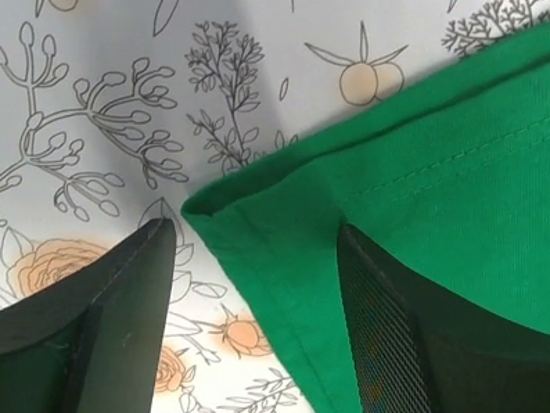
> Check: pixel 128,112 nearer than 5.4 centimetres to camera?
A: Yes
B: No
B
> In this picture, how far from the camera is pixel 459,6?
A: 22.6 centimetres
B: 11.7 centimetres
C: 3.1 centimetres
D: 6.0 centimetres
B
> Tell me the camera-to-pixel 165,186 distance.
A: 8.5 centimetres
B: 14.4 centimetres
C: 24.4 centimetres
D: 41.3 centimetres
B
